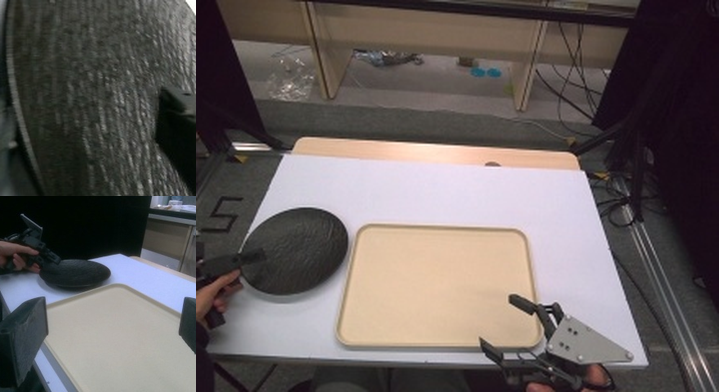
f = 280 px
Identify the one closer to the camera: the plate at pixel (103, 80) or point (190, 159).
point (190, 159)
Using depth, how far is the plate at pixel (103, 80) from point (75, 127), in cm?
3.8 cm
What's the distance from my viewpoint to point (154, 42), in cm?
18.9 cm
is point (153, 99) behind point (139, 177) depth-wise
yes
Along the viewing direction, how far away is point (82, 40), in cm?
12.2 cm
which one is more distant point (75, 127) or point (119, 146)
point (119, 146)
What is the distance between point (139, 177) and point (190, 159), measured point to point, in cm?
4.2 cm
